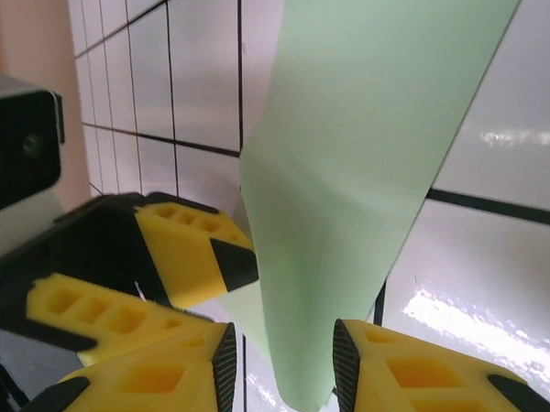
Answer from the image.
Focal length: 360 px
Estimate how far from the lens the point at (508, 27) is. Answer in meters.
Roughly 0.090 meters.

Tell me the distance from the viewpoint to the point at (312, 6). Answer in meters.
Roughly 0.143 meters.

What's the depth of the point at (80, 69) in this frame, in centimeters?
Roughly 55.2 centimeters.

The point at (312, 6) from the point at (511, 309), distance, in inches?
Roughly 5.0 inches.

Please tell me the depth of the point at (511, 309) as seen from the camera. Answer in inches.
Roughly 3.9 inches.

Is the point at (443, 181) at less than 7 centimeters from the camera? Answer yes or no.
No.

